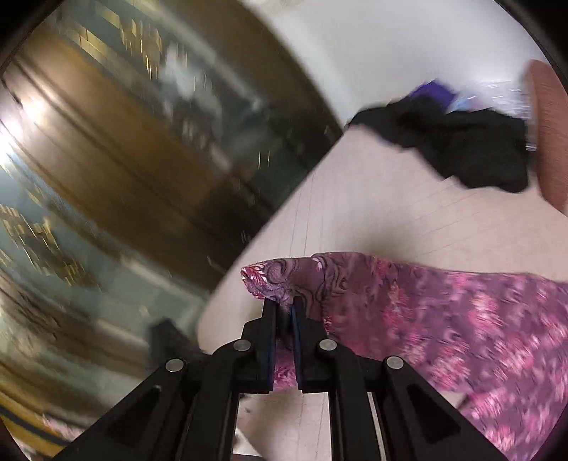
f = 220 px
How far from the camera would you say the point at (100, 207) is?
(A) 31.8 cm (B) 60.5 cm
B
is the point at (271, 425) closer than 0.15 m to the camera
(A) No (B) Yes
A
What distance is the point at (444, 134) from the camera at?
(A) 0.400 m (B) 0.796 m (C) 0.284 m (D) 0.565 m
C
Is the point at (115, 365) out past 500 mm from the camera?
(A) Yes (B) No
A
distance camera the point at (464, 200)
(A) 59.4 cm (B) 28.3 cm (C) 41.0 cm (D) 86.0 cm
B
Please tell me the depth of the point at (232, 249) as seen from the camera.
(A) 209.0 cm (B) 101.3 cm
B
